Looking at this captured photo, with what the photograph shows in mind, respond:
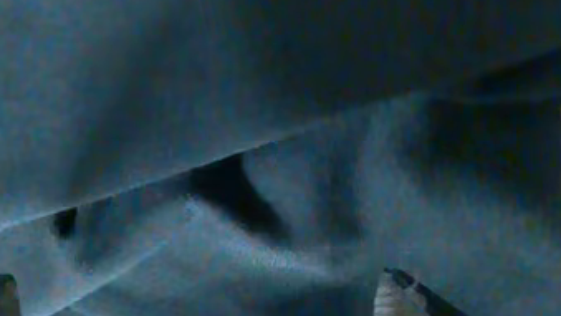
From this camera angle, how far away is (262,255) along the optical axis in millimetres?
144

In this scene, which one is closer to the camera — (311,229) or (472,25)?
(472,25)

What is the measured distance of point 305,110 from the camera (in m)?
0.128

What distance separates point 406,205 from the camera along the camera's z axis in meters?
0.134

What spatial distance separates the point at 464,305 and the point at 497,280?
0.037ft

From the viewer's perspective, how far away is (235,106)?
5.10 inches

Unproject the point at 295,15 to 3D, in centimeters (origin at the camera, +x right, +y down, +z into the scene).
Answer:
(0.3, -3.3, 12.3)

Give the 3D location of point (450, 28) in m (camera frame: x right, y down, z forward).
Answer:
(0.036, -0.028, 0.122)

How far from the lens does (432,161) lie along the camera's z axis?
130 millimetres

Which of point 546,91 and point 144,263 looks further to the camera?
point 144,263

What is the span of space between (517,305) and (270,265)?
62 millimetres

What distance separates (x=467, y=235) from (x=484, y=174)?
0.016 metres

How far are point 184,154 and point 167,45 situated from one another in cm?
2.7

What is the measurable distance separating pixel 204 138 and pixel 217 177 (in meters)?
0.014

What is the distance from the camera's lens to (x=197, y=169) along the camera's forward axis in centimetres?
13.9

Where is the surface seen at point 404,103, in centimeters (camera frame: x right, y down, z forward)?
(2.8, -1.3, 13.0)

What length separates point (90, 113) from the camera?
0.135m

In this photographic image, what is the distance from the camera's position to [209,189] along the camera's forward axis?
14.0 cm

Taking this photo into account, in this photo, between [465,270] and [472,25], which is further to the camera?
[465,270]

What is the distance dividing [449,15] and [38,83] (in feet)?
0.336

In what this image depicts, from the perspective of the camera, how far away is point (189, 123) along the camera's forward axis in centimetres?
13.2
